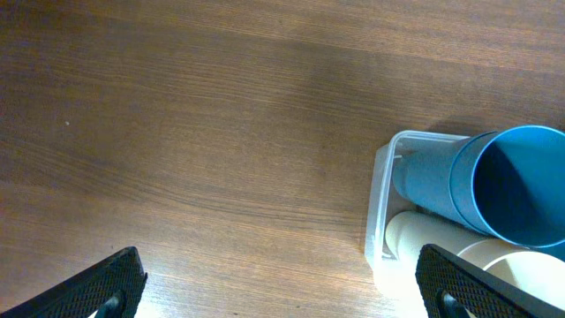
Moving straight along its axis, the tool tip reaches the level of the blue cup @ [516, 185] after 142 millimetres.
Compared with the jaws, the blue cup @ [516, 185] is off to the right.
